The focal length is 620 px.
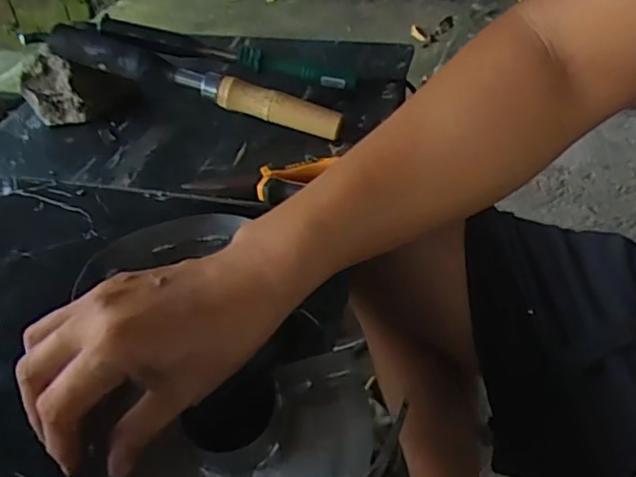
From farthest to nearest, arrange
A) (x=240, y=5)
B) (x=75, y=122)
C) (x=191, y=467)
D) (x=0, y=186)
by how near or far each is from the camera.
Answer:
(x=240, y=5) → (x=75, y=122) → (x=0, y=186) → (x=191, y=467)

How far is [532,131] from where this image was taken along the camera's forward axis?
1.241 feet

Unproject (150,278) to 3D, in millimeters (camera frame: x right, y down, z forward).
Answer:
(-91, 22, 334)

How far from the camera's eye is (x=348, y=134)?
590mm

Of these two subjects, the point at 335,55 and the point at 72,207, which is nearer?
the point at 72,207

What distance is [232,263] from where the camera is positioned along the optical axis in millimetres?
341

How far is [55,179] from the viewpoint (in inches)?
22.64

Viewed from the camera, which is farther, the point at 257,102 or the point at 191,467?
the point at 257,102

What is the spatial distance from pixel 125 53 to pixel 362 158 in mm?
345

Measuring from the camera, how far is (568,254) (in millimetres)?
562

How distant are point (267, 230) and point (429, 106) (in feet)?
0.409

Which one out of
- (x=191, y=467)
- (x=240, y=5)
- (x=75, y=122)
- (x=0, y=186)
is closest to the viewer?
(x=191, y=467)

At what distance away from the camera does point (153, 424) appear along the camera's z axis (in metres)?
0.329

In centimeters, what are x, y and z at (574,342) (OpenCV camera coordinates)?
(19.5, 7.9, 47.1)

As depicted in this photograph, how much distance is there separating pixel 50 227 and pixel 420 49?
215.5 cm

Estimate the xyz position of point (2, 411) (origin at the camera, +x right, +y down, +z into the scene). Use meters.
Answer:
(-0.200, 0.110, 0.392)

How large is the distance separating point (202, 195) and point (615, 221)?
1.143 m

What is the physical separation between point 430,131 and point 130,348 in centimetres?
20.9

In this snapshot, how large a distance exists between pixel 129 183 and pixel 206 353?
28.8 centimetres

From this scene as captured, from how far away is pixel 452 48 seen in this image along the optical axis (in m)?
2.431

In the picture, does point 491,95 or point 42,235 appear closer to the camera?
point 491,95

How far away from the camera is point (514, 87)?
0.369 meters

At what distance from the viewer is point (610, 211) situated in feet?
4.607
